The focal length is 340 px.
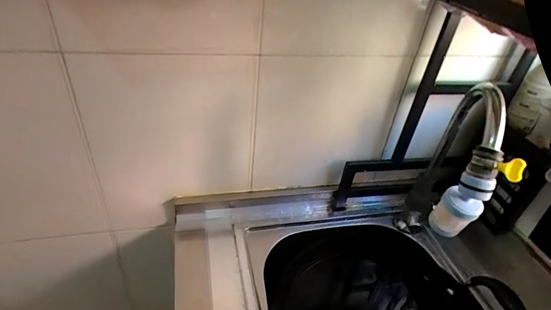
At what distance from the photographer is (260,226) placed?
2.058ft

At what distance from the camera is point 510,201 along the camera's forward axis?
541 mm

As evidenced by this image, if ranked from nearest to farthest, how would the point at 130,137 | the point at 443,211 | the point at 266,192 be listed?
1. the point at 443,211
2. the point at 130,137
3. the point at 266,192

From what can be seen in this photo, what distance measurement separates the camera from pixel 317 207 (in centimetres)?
66.8

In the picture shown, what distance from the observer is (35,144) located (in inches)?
20.05

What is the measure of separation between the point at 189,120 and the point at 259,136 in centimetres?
13.0

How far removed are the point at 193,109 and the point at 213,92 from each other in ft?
0.14

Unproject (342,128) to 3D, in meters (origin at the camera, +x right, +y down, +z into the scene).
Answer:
(0.122, -0.048, 0.631)

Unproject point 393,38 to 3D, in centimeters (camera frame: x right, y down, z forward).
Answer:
(17.9, -17.6, 52.2)

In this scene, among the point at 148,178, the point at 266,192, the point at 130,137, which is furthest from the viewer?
the point at 266,192

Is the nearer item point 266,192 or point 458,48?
point 458,48

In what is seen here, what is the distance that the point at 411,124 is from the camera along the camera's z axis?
589 mm

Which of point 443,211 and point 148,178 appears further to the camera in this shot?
point 148,178

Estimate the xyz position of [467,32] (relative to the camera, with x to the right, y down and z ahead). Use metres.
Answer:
(0.280, -0.178, 0.503)

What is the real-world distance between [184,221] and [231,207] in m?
0.09

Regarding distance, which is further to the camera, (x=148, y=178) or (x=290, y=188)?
(x=290, y=188)

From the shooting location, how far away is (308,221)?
2.127 ft

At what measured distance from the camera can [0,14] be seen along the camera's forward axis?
0.40 metres

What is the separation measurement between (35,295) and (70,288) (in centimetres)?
6.3

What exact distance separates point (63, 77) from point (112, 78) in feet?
0.25

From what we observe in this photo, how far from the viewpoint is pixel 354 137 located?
2.079ft

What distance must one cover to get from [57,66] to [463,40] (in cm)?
55.8

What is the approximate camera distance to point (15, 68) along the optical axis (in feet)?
1.45
